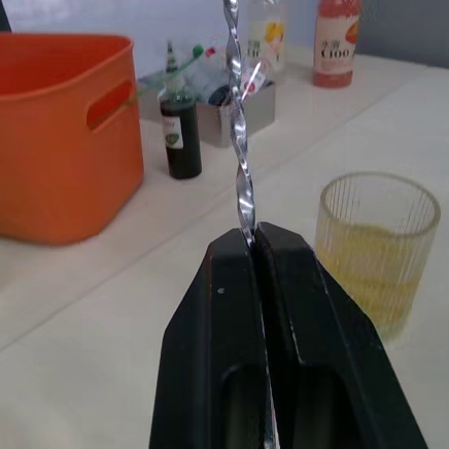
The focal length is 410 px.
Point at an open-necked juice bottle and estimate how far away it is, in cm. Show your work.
Pixel: (339, 10)
Opposite edges: (318, 18), (357, 23)
Apparent span = sqrt((357 - 318)^2 + (23 - 18)^2) = 39 px
Actual span: about 6.0 cm
Distance from the camera = focal length * actual span / apparent span = 410 * 6.0 / 39 = 63.1 cm
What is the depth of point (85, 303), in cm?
32.1
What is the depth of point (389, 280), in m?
0.233
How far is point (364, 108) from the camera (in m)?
0.567
